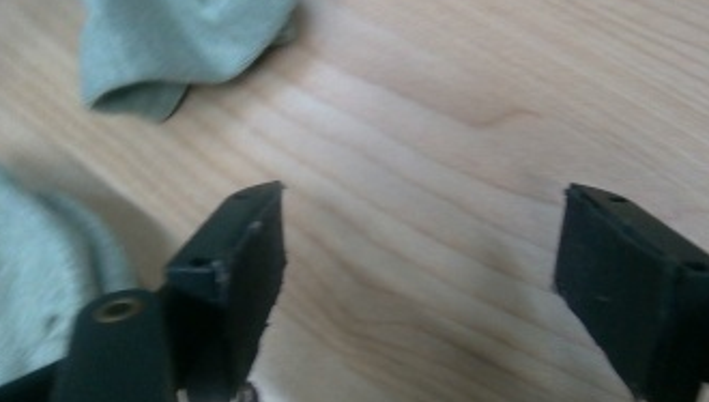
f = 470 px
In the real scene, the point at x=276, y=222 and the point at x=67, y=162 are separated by 0.08 m, point to point.
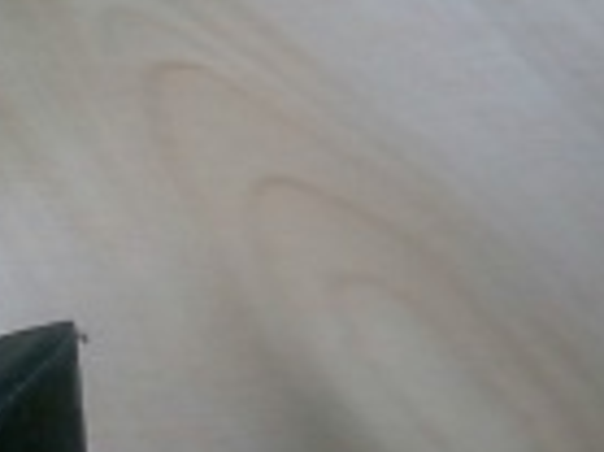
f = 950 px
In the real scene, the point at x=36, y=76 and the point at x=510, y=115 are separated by 0.08 m, point to point.
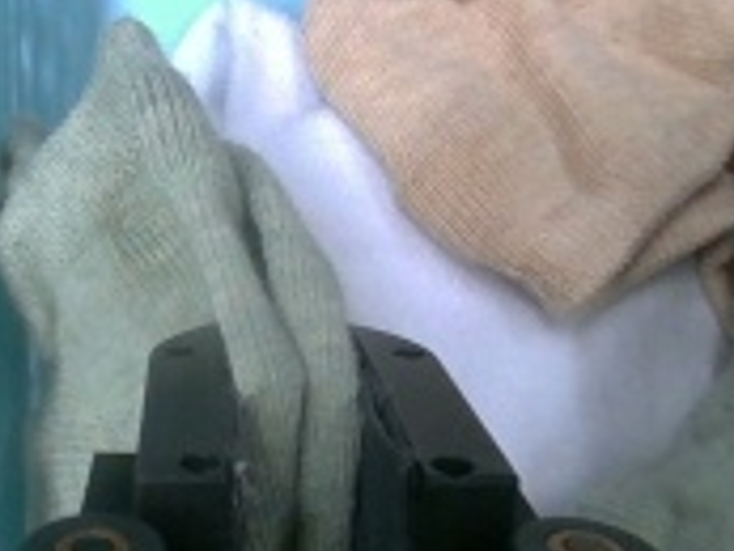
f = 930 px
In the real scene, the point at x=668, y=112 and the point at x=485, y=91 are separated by 0.03 m, point to point.
